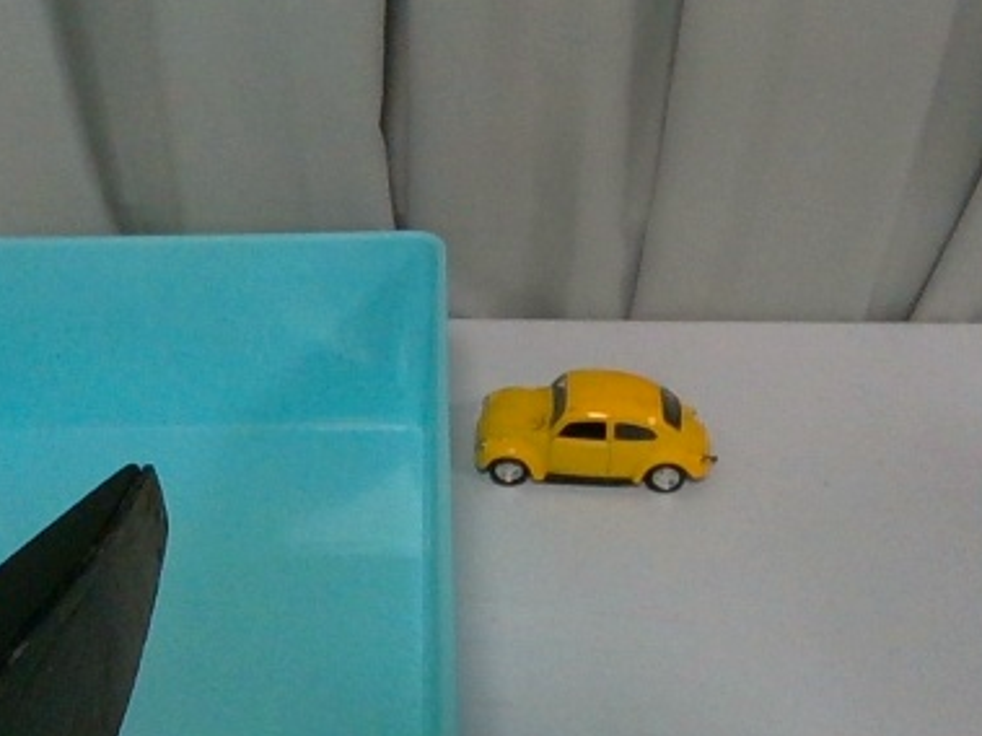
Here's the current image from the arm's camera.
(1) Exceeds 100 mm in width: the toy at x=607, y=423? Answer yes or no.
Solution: no
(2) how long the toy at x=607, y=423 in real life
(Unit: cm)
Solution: 10.0 cm
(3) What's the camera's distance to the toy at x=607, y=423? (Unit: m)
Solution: 0.443 m
